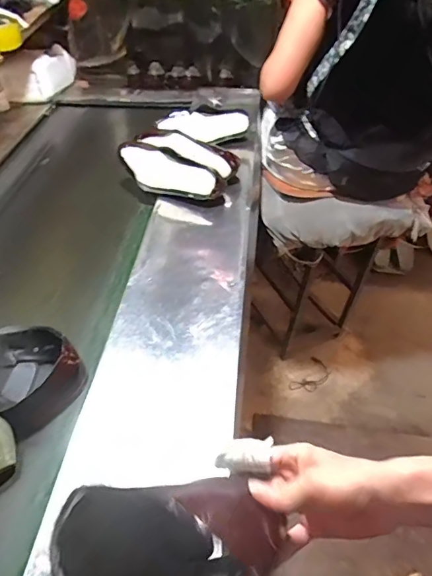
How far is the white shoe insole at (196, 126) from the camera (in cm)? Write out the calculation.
Edges: (156, 124), (249, 126)
True size ≈ 27.0 cm
Size in pixels = √((249 − 156)² + (126 − 124)²) = 93 px
Focal length ≈ 440 px
Distance from the camera = focal length × true size ÷ size in pixels = 440 × 27.0 ÷ 93 = 127.7 cm
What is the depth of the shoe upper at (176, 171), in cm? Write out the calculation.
Edges: (118, 150), (222, 193)
True size ≈ 27.7 cm
Size in pixels = √((222 − 118)² + (193 − 150)²) = 113 px
Distance from the camera = focal length × true size ÷ size in pixels = 440 × 27.7 ÷ 113 = 107.9 cm
